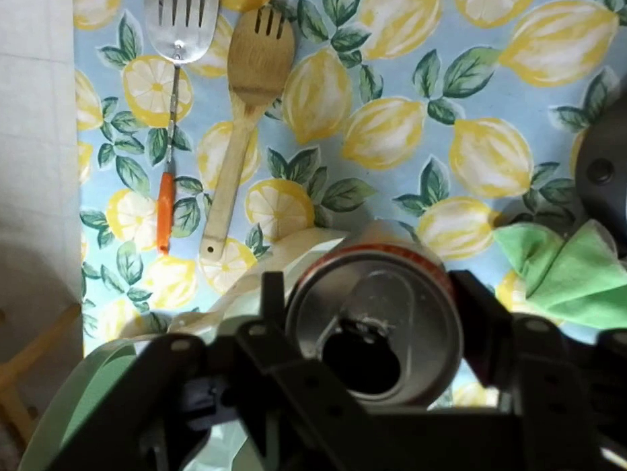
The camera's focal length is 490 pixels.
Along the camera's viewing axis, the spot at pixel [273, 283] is 0.151 m out.
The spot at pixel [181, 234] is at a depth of 0.578 m.
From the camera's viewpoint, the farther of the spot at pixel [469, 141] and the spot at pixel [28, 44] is the spot at pixel [28, 44].
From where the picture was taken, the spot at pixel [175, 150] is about 0.541 m away.
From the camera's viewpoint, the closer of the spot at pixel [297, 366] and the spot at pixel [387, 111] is the spot at pixel [297, 366].
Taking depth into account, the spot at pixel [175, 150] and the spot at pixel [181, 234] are 0.101 m apart.
